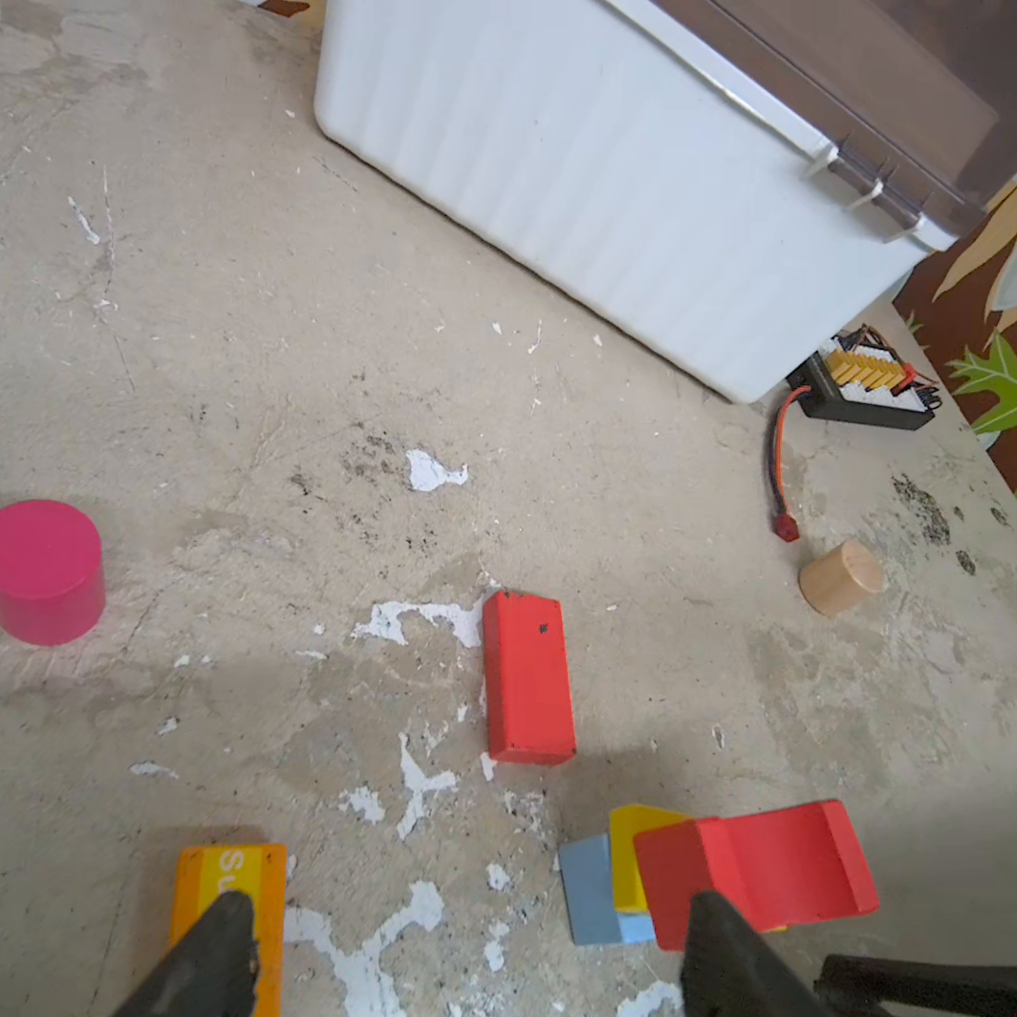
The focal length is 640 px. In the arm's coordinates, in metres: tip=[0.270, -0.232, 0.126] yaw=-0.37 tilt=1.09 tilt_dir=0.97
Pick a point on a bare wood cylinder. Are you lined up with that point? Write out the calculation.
Bare wood cylinder: at (840, 576)
Where the gripper would land if lowered vertically: (296, 975)
Error right in the picture: about 0.255 m
Error up in the picture: about 0.171 m
Picture right, in the arm's axes = (cos(yaw), sin(yaw)) = (cos(-0.37), sin(-0.37)) = (0.932, -0.362)
Picture up, in the arm's axes = (-sin(yaw), cos(yaw)) = (0.362, 0.932)
Move = error right * picture right + error up * picture up = 0.255 * (0.932, -0.362) + 0.171 * (0.362, 0.932) = (0.300, 0.067) m
New position = tip + move = (0.270, -0.232) + (0.300, 0.067) = (0.570, -0.165) m
Length of the move = sqrt(0.300^2 + 0.067^2) = 0.307 m
Lined up (within 0.02 m)? 0.307 >= 0.02, so no
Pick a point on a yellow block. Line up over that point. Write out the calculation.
Yellow block: at (622, 853)
Where the gripper would land if lowered vertically: (296, 975)
Error right in the picture: about 0.088 m
Error up in the picture: about 0.030 m
Picture right, in the arm's axes = (cos(yaw), sin(yaw)) = (cos(-0.37), sin(-0.37)) = (0.932, -0.362)
Picture up, in the arm's axes = (-sin(yaw), cos(yaw)) = (0.362, 0.932)
Move = error right * picture right + error up * picture up = 0.088 * (0.932, -0.362) + 0.030 * (0.362, 0.932) = (0.093, -0.004) m
New position = tip + move = (0.270, -0.232) + (0.093, -0.004) = (0.363, -0.236) m
Length of the move = sqrt(0.093^2 + (-0.004)^2) = 0.093 m
Lined up already (within 0.02 m)? 0.093 >= 0.02, so no
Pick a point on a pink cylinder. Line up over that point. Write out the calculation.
Pink cylinder: at (41, 570)
Where the gripper would land if lowered vertically: (296, 975)
Error right in the picture: about -0.088 m
Error up in the picture: about 0.086 m
Picture right, in the arm's axes = (cos(yaw), sin(yaw)) = (cos(-0.37), sin(-0.37)) = (0.932, -0.362)
Picture up, in the arm's axes = (-sin(yaw), cos(yaw)) = (0.362, 0.932)
Move = error right * picture right + error up * picture up = -0.088 * (0.932, -0.362) + 0.086 * (0.362, 0.932) = (-0.051, 0.112) m
New position = tip + move = (0.270, -0.232) + (-0.051, 0.112) = (0.219, -0.120) m
Length of the move = sqrt((-0.051)^2 + 0.112^2) = 0.123 m
Lined up already (within 0.02 m)? 0.123 >= 0.02, so no
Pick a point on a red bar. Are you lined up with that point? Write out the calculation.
Red bar: at (527, 678)
Where the gripper would land if lowered vertically: (296, 975)
Error right in the picture: about 0.069 m
Error up in the picture: about 0.090 m
Picture right, in the arm's axes = (cos(yaw), sin(yaw)) = (cos(-0.37), sin(-0.37)) = (0.932, -0.362)
Picture up, in the arm's axes = (-sin(yaw), cos(yaw)) = (0.362, 0.932)
Move = error right * picture right + error up * picture up = 0.069 * (0.932, -0.362) + 0.090 * (0.362, 0.932) = (0.097, 0.059) m
New position = tip + move = (0.270, -0.232) + (0.097, 0.059) = (0.367, -0.173) m
Length of the move = sqrt(0.097^2 + 0.059^2) = 0.114 m
Lined up (within 0.02 m)? 0.114 >= 0.02, so no
